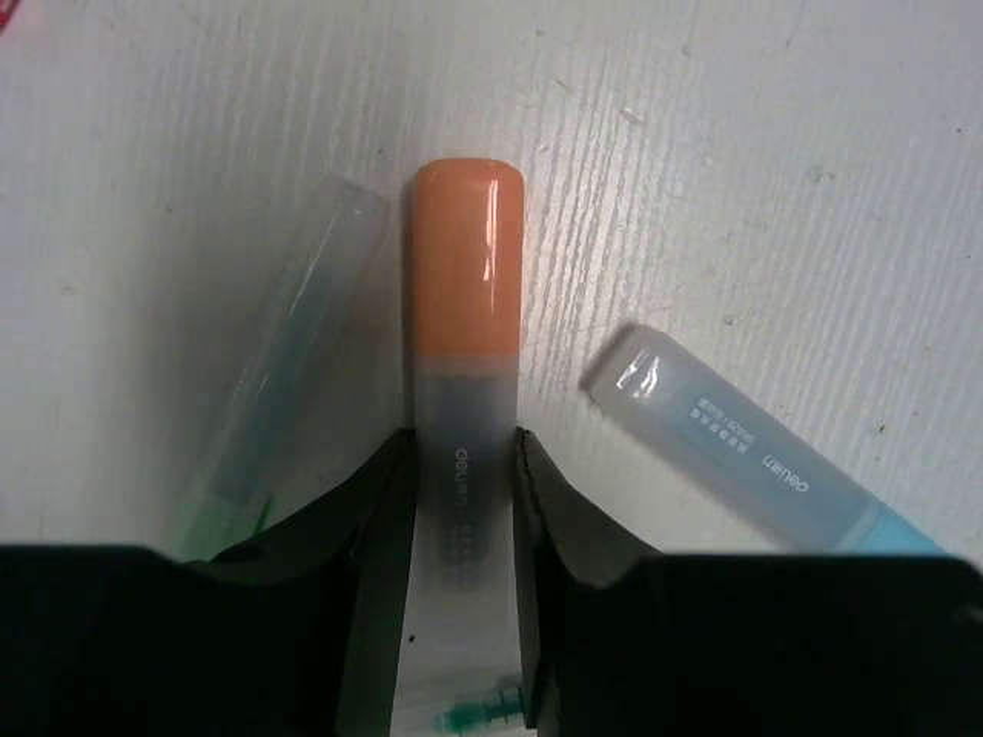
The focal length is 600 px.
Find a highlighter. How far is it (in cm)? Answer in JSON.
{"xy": [466, 257], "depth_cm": 12.7}
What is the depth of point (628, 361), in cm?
14.6
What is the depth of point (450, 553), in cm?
14.3
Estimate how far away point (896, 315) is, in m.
0.155
